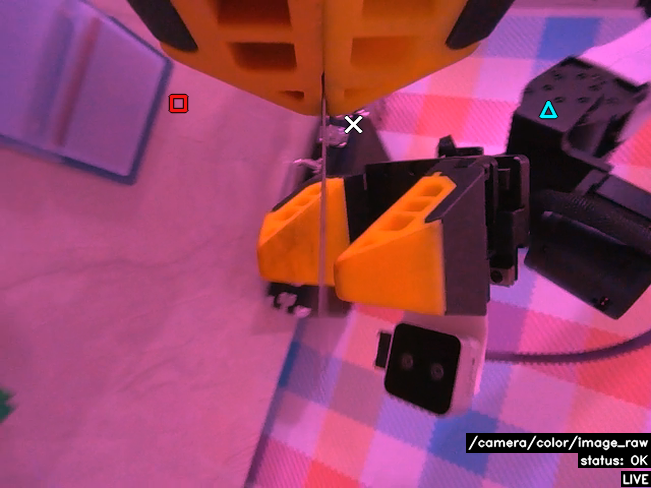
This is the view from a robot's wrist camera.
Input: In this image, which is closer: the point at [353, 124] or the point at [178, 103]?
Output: point at [178, 103]
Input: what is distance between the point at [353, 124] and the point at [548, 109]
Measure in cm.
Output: 33
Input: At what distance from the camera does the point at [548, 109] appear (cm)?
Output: 25
